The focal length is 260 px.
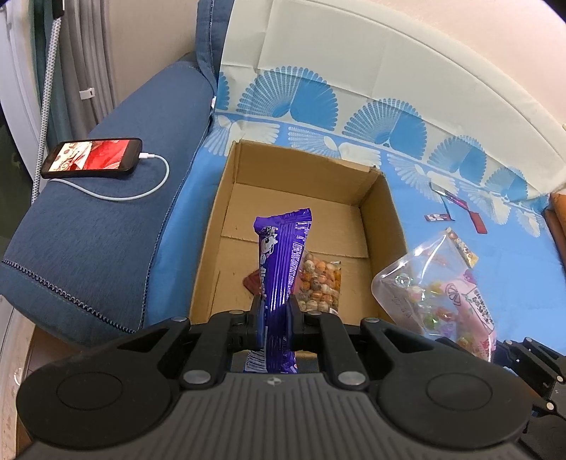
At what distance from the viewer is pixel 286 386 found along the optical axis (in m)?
0.06

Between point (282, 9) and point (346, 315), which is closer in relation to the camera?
point (346, 315)

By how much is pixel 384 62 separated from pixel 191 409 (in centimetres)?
75.9

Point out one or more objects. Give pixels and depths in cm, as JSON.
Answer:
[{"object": "box", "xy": [301, 169], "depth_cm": 47.3}, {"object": "nut pack", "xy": [320, 283], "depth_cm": 38.2}, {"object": "purple wrapper", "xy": [283, 262], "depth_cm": 14.9}]

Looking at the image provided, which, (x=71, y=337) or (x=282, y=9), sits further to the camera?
(x=282, y=9)

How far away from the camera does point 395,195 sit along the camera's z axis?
0.62 metres

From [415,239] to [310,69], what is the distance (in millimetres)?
490

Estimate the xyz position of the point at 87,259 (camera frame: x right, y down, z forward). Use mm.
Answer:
(-216, 27, 244)

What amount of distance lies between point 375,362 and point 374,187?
0.46m

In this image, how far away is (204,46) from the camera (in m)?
0.52

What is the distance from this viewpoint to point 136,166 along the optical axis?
317 mm

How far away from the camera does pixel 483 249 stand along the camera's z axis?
22.27 inches

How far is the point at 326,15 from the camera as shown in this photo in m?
0.47

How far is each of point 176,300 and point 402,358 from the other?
1.216ft

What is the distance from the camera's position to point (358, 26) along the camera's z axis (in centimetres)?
47.8

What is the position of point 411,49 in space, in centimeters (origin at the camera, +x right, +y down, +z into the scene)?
(35.8, -49.6, 49.6)

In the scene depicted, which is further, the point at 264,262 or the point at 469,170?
the point at 469,170

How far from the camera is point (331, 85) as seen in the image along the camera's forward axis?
0.59 m
